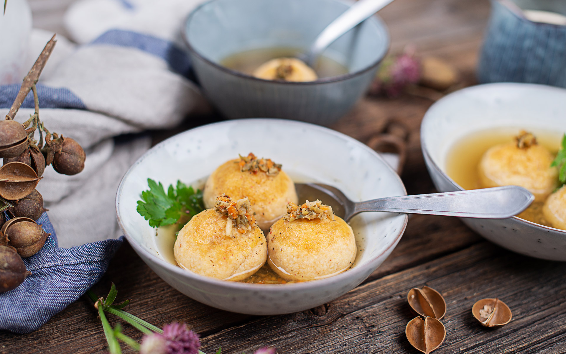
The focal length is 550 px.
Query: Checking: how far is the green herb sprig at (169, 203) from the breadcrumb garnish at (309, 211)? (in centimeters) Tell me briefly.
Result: 8.8 cm or so.
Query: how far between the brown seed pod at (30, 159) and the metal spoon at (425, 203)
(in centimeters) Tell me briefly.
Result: Best guess: 21.3 cm.
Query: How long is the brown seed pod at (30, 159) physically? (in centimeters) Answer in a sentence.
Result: It measures roughly 2.1 cm.
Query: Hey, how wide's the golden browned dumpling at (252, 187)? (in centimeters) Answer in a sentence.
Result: That'd be about 5.5 cm.
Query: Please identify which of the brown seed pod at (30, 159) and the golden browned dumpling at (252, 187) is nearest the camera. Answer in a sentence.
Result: That would be the brown seed pod.
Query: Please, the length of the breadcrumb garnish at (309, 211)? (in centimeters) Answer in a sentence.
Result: My estimate is 2.8 cm.
